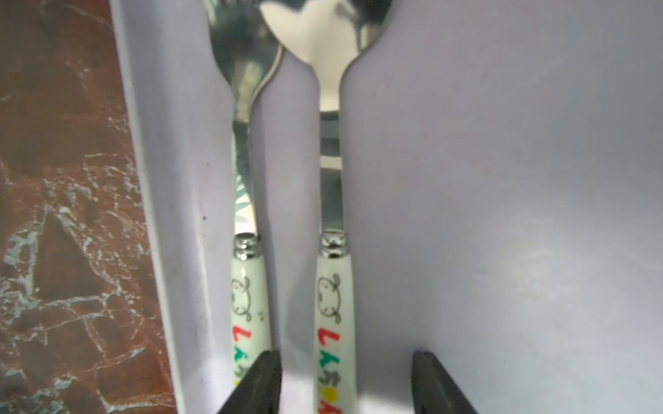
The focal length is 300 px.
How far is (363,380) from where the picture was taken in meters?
0.106

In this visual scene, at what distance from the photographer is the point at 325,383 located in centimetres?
9.6

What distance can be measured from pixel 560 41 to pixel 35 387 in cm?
26.5

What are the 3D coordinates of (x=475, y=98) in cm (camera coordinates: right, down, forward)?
(3.6, -2.6, 7.4)

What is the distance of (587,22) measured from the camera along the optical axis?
63mm

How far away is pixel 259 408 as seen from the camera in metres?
0.077

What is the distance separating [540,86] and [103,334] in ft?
0.619

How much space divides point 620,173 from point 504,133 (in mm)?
28

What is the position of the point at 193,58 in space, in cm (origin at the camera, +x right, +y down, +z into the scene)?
(-4.1, -4.2, 9.2)

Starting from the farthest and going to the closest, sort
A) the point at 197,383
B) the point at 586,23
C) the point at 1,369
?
the point at 1,369 > the point at 197,383 > the point at 586,23

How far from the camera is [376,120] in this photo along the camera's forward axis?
8.2cm

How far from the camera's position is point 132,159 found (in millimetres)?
114

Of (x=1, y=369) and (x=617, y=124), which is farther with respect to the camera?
(x=1, y=369)

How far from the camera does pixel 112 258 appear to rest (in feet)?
0.426

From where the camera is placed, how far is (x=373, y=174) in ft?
0.282

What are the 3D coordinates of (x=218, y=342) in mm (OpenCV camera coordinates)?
(-42, 48, 119)

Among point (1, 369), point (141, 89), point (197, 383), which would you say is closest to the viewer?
point (141, 89)

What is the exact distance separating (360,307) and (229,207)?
53mm

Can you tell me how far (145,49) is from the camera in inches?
3.48

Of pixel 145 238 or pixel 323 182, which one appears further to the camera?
pixel 145 238

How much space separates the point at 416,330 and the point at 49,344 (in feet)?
0.586

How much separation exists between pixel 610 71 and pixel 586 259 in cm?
4.3
